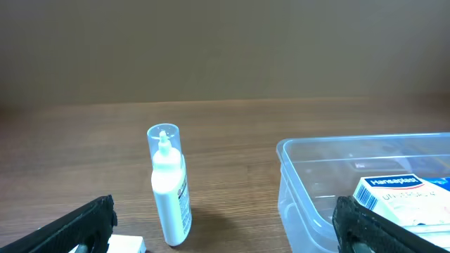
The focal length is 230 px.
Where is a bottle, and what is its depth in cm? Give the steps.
Location: (169, 190)
Endpoints: (152, 186), (187, 182)
Apparent size = √((187 − 152)² + (186 − 182)²) = 35 px
Physical size ≈ 3.3 cm
Depth = focal length × physical size ÷ apparent size = 230 × 3.3 ÷ 35 = 21.7 cm
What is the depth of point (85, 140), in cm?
45.0
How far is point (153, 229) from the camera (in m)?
0.28
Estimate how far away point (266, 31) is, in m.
0.53
